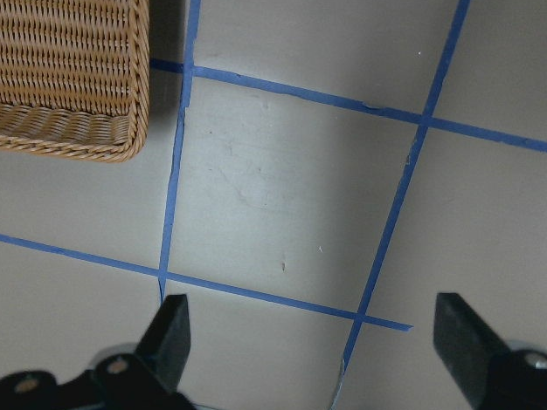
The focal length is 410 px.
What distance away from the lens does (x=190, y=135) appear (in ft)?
1.406

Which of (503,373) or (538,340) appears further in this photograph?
(538,340)

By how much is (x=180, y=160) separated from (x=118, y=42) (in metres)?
0.128

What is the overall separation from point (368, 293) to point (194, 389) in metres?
0.269

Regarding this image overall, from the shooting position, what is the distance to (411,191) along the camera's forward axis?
428 mm

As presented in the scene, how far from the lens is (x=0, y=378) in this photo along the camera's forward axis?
0.571 metres

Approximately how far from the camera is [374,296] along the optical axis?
0.476 meters

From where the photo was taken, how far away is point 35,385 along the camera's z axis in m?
0.093

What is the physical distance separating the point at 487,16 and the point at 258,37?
0.689 feet

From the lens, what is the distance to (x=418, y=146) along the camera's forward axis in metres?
0.411

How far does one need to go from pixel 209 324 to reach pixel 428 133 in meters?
0.338

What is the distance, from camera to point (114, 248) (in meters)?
0.484

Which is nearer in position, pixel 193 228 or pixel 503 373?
pixel 503 373

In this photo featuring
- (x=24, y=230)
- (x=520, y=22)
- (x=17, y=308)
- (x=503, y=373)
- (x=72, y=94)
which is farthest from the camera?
(x=17, y=308)

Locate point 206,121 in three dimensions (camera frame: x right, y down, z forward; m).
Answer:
(-0.069, -0.086, 0.422)

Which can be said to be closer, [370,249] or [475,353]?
[475,353]

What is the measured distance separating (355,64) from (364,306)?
0.897 ft

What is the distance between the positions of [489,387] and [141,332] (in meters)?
0.500

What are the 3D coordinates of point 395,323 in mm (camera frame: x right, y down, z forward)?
(145, 141, 486)

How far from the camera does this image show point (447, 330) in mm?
131

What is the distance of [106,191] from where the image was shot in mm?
459

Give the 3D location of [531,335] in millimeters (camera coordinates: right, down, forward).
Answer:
(304, 154, 475)

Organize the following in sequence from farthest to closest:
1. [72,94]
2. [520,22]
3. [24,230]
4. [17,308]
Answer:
[17,308], [24,230], [72,94], [520,22]
